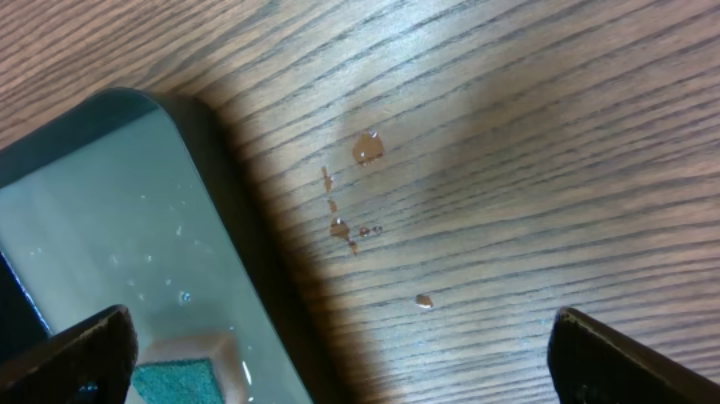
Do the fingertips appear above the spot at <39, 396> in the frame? yes
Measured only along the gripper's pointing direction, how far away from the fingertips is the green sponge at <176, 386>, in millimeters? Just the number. 82
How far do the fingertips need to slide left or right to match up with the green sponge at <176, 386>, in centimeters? 8 left
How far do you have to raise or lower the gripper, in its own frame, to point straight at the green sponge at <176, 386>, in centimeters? 12 down
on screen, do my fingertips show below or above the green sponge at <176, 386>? above
